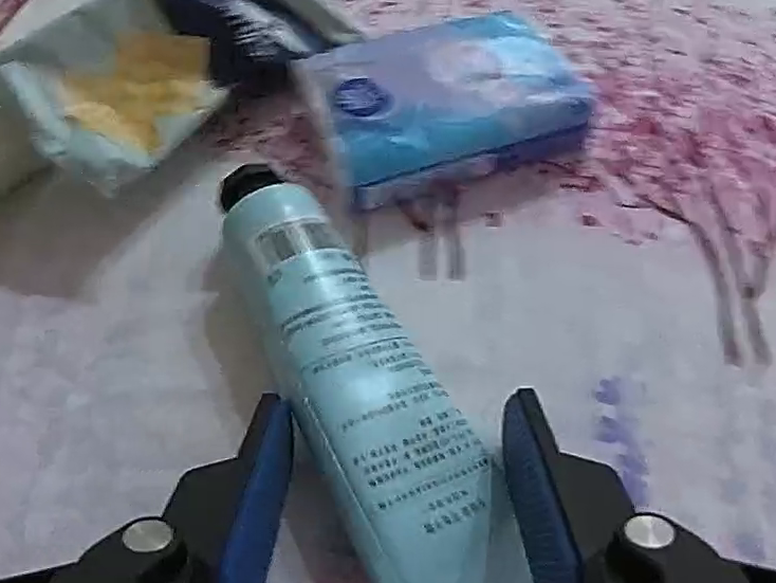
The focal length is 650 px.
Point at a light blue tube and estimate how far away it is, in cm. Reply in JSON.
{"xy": [417, 488], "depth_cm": 10.5}
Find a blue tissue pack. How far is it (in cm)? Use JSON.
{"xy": [446, 130], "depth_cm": 16.1}
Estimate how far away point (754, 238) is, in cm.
15.6
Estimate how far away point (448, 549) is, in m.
0.10
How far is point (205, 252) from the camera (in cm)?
16.1
